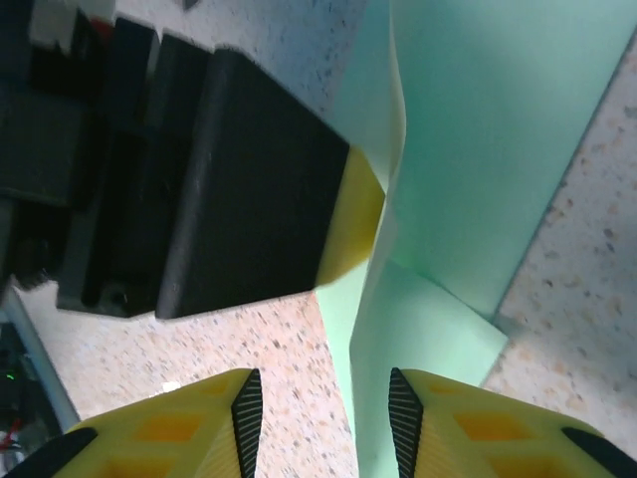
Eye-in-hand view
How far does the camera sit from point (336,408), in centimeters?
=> Roughly 16.2 cm.
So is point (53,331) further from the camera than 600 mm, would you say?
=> No
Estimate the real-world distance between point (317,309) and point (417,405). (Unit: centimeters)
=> I'd say 10.2 cm.
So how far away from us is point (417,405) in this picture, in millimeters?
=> Around 70 mm.
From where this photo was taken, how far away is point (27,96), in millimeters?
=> Approximately 68 mm.
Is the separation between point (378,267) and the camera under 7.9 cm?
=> No
